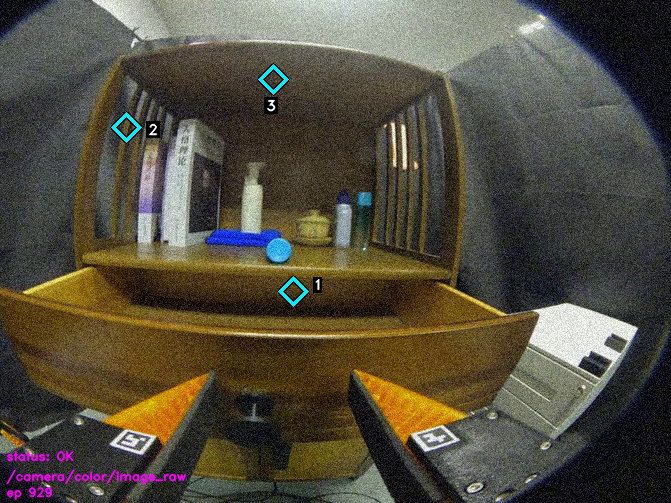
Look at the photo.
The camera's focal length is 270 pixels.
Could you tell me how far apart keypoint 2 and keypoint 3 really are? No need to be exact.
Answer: 29 cm.
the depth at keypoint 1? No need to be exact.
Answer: 48 cm.
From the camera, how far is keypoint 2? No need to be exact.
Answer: 32 cm.
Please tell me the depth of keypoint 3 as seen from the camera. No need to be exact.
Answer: 40 cm.
